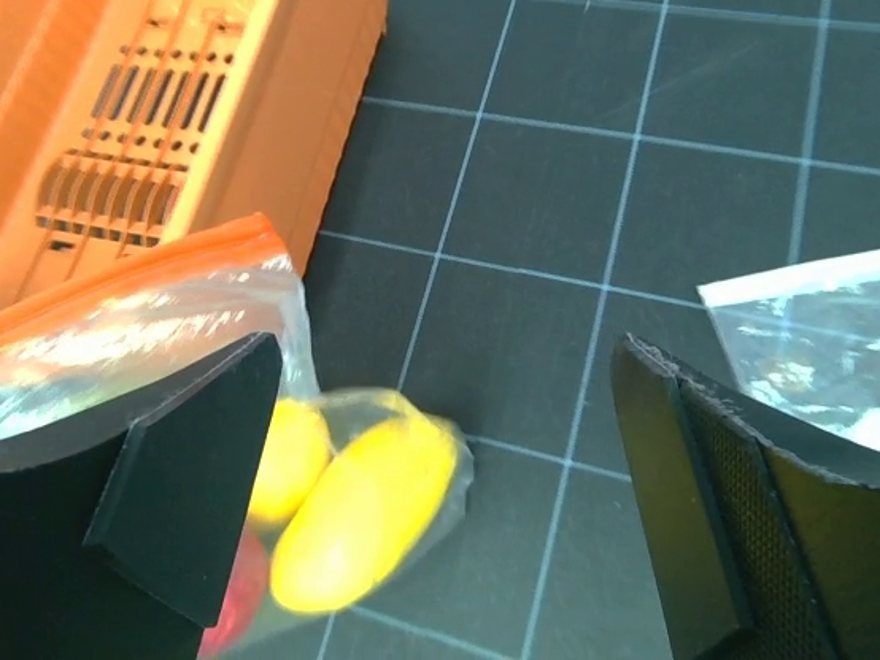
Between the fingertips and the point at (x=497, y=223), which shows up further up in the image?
the point at (x=497, y=223)

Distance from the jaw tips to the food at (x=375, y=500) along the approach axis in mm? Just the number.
32

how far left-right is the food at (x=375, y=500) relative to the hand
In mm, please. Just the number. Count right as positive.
-36

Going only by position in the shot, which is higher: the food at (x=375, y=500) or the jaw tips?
the jaw tips

